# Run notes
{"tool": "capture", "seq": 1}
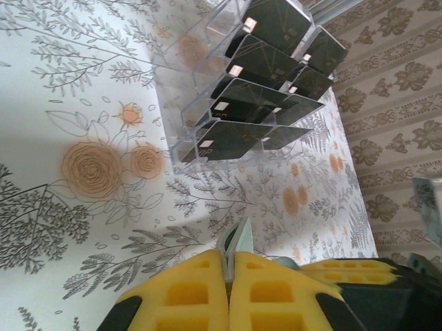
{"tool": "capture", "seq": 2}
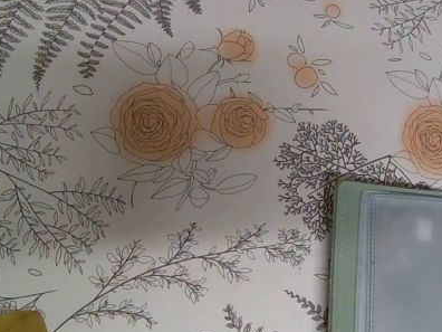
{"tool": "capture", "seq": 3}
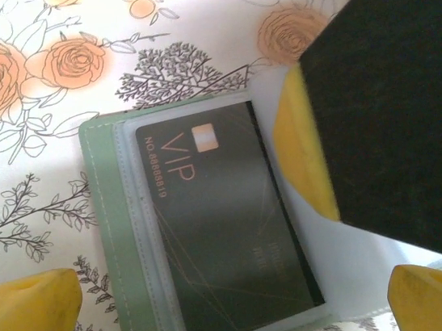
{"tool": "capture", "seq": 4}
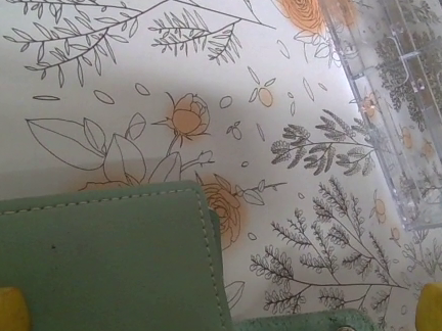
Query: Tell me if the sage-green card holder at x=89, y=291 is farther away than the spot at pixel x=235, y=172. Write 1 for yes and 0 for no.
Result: 0
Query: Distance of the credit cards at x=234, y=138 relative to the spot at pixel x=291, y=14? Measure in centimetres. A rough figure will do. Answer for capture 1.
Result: 11 cm
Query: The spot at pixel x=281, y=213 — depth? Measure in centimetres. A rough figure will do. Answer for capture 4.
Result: 18 cm
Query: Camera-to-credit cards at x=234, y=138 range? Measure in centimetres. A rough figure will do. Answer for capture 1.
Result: 24 cm
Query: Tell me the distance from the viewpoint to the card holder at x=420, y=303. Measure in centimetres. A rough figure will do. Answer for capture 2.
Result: 20 cm
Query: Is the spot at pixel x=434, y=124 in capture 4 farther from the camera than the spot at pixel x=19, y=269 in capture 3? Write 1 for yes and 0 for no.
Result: 1
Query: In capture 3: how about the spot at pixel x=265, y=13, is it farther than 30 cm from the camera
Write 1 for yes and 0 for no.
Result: 0
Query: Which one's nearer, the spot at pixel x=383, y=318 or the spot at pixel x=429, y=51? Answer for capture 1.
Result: the spot at pixel x=383, y=318
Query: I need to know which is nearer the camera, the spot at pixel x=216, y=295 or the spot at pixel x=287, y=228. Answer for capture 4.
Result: the spot at pixel x=216, y=295
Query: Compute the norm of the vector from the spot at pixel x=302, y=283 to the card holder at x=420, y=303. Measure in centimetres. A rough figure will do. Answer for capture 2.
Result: 6 cm
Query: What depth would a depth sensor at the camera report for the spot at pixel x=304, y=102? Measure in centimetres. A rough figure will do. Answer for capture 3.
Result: 7 cm
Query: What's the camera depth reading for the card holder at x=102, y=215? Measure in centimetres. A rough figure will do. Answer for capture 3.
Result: 12 cm
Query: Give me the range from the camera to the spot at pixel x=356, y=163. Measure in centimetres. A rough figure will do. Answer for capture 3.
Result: 6 cm
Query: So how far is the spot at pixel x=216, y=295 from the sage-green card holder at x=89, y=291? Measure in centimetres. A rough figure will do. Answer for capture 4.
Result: 4 cm
